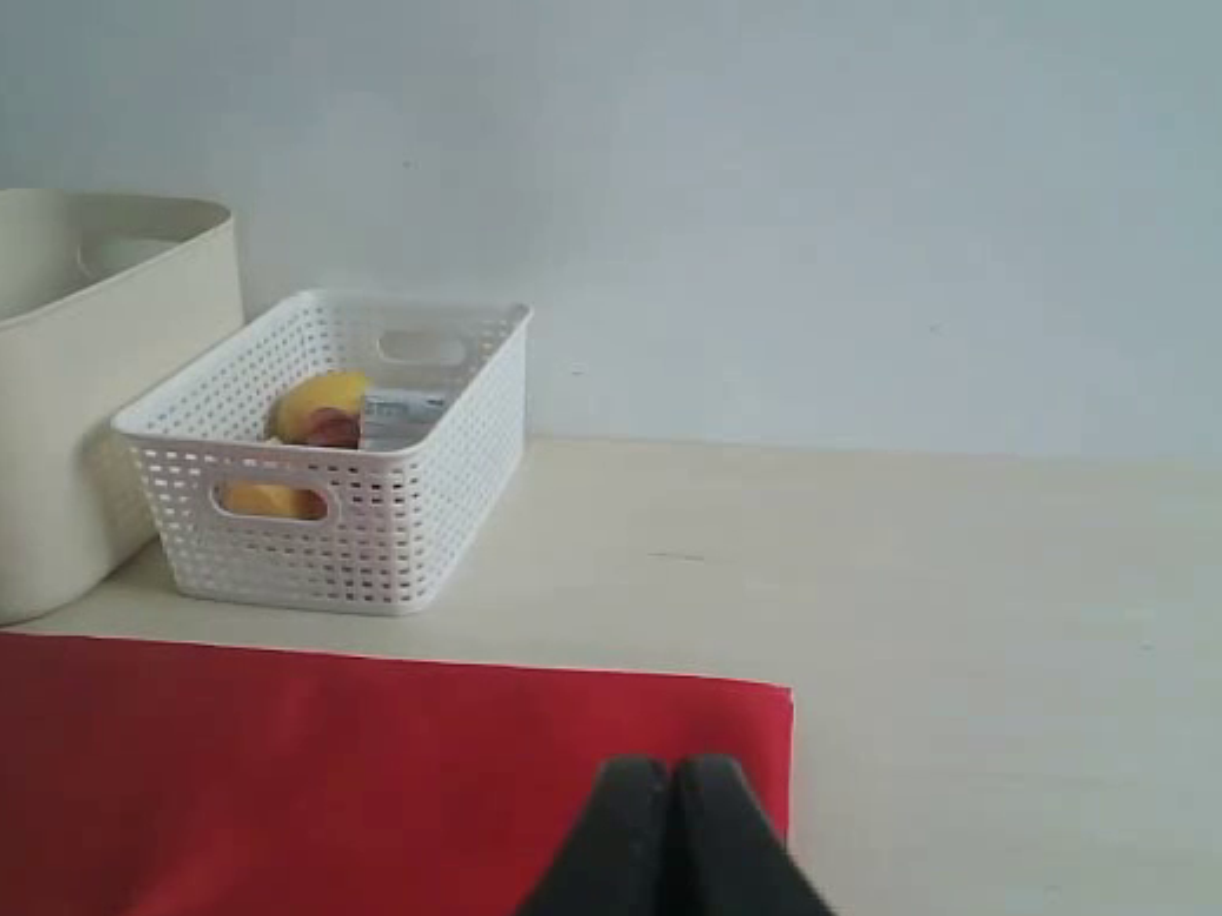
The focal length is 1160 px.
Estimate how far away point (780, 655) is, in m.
0.520
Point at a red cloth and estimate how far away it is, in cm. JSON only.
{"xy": [203, 865], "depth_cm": 39.9}
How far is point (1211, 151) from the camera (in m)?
0.594
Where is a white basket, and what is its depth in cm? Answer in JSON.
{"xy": [408, 507], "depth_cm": 51.7}
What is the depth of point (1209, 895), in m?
0.402
